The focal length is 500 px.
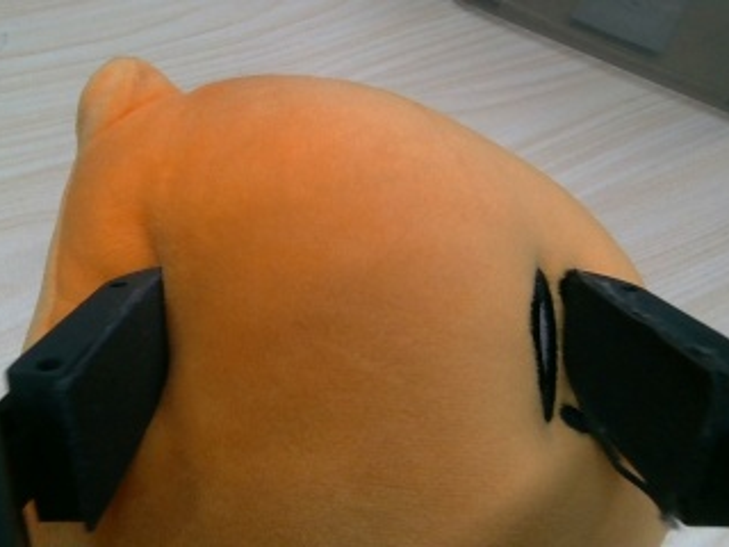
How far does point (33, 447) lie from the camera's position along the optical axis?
0.195 ft

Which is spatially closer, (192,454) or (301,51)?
(192,454)

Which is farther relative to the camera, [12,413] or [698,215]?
[698,215]

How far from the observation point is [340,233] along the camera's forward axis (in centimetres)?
9.4

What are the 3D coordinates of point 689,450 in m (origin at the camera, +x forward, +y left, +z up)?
(0.070, -0.044, -0.024)

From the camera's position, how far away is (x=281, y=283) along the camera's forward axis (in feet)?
0.302

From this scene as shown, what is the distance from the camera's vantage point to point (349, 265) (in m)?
0.092

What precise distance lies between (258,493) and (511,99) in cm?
22.4

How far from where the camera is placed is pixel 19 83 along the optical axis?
217 mm

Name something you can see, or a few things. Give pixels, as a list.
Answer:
- toy (342,194)
- eye (545,343)

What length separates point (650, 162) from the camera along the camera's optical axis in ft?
0.767

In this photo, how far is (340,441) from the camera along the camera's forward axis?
84 millimetres

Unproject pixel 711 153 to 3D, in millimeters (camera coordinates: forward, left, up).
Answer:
(241, -160, 55)

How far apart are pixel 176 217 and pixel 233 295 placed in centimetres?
2.2

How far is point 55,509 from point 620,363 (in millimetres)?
87

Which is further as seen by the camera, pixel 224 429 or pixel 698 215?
pixel 698 215

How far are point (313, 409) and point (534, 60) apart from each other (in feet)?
0.798

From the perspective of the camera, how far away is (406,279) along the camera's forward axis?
91 millimetres
